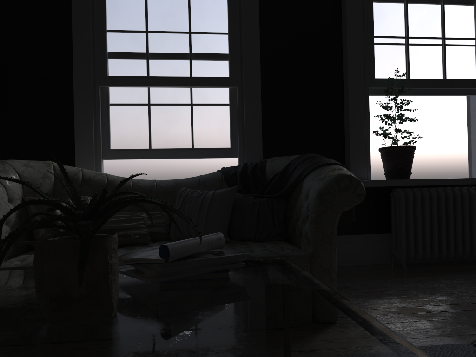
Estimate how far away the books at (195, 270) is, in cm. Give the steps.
Opposite edges: (134, 269), (242, 266)
Actual span ≈ 37.3 cm
Apparent span = √((242 − 134)² + (269 − 266)²) = 108 px
Focal length ≈ 410 px
Distance = focal length × actual span ÷ apparent span = 410 × 37.3 ÷ 108 = 141.6 cm
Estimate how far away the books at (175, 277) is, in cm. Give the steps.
Opposite edges: (121, 274), (228, 273)
Actual span ≈ 36.7 cm
Apparent span = √((228 − 121)² + (274 − 273)²) = 107 px
Distance = focal length × actual span ÷ apparent span = 410 × 36.7 ÷ 107 = 140.6 cm
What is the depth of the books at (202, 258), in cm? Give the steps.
Opposite edges: (156, 260), (248, 255)
Actual span ≈ 31.5 cm
Apparent span = √((248 − 156)² + (260 − 255)²) = 92 px
Distance = focal length × actual span ÷ apparent span = 410 × 31.5 ÷ 92 = 140.4 cm
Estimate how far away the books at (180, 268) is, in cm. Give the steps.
Opposite edges: (135, 271), (243, 263)
Actual span ≈ 37.0 cm
Apparent span = √((243 − 135)² + (271 − 263)²) = 108 px
Distance = focal length × actual span ÷ apparent span = 410 × 37.0 ÷ 108 = 140.5 cm
